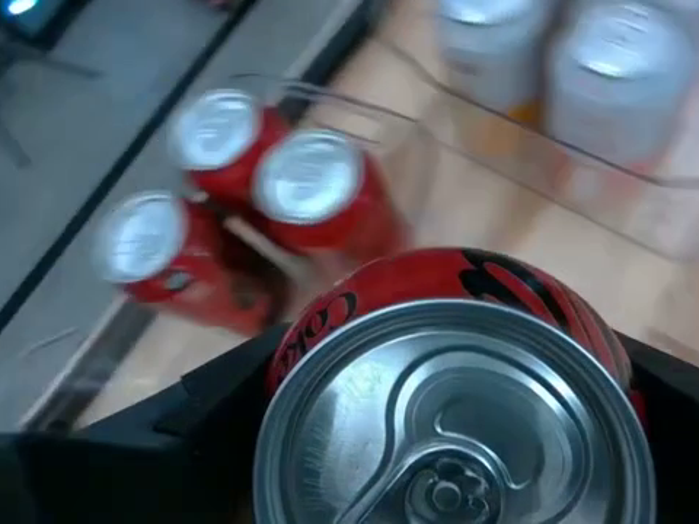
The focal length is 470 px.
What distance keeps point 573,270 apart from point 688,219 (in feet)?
0.282

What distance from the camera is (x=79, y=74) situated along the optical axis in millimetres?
2096

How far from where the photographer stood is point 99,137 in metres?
1.895

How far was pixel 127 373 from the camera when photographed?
0.401 metres

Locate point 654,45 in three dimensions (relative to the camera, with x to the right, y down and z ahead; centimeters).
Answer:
(15.6, -11.1, 22.6)

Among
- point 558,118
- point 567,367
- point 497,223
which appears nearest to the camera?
point 567,367

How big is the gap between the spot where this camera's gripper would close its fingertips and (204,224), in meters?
0.202

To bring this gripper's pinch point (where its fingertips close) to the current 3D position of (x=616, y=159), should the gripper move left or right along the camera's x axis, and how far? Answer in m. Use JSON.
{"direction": "right", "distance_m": 0.137}

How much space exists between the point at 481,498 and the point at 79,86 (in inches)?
95.22

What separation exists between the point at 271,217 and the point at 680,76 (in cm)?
22.5

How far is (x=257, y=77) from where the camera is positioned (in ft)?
5.719

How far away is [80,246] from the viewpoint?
5.602 feet

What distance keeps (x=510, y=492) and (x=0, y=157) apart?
97.39 inches

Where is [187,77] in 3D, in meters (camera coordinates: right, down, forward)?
(-0.611, -0.701, 1.864)

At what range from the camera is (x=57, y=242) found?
5.752 feet

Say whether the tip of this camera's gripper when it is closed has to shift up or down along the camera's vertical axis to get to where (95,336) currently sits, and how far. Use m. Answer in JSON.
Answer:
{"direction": "down", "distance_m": 0.039}

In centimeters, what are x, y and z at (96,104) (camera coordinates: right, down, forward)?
(-99.9, -62.9, 198.1)

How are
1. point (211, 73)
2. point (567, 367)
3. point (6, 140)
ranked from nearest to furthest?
point (567, 367), point (211, 73), point (6, 140)

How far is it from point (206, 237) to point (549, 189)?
24.3 centimetres

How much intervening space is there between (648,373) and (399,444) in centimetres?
4.4

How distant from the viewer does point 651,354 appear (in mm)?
83

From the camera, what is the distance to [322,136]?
0.267 m

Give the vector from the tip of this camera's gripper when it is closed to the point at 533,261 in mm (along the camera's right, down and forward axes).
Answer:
(112, -21, 220)

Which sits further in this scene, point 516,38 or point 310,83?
point 310,83

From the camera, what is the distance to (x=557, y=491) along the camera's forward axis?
0.213 ft

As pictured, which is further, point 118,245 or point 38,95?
point 38,95
